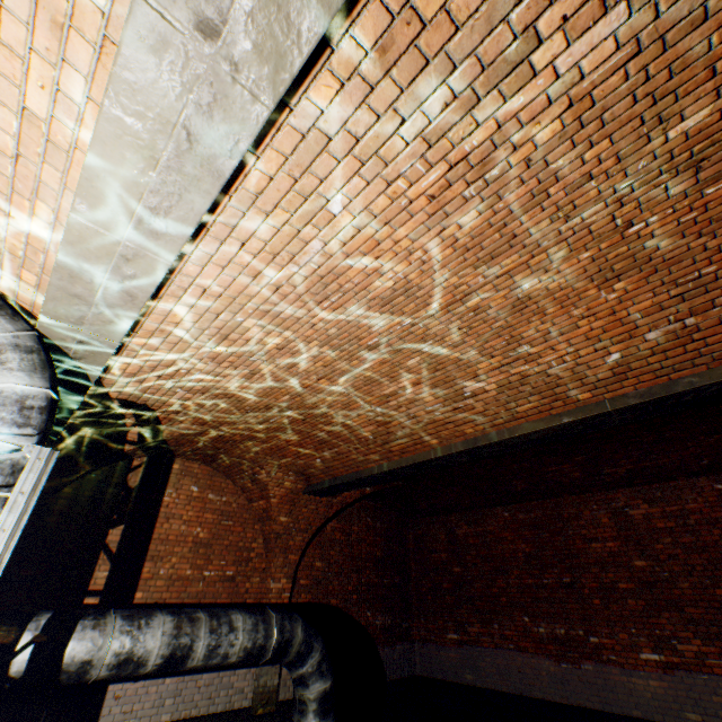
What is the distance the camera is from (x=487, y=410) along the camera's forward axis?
4.77 meters

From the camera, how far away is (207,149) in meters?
1.75

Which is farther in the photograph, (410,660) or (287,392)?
(410,660)

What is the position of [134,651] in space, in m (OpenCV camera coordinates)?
(-2.43, 3.12, 3.88)

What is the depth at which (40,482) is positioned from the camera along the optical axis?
2514 mm

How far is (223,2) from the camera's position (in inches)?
51.5

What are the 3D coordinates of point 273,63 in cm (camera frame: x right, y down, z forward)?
(-35, -120, 146)

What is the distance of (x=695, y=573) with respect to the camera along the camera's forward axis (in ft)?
21.4

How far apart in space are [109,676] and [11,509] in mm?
2807

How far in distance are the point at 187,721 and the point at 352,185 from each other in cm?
837

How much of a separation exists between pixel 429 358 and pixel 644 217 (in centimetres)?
222

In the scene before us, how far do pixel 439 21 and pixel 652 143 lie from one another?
1544mm

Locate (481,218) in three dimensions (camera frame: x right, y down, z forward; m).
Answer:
(0.85, -1.01, 2.56)

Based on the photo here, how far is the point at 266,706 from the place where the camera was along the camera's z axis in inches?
263

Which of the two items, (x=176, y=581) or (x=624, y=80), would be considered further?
(x=176, y=581)

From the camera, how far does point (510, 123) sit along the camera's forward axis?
6.47 feet

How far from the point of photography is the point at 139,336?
3344mm

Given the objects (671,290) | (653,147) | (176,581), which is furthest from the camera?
(176,581)

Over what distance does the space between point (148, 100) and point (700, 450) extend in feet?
29.0

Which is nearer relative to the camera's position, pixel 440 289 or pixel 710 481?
pixel 440 289

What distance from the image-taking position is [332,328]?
3.67 m

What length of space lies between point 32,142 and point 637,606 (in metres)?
10.4

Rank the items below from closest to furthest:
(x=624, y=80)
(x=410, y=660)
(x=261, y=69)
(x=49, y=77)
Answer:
1. (x=261, y=69)
2. (x=49, y=77)
3. (x=624, y=80)
4. (x=410, y=660)
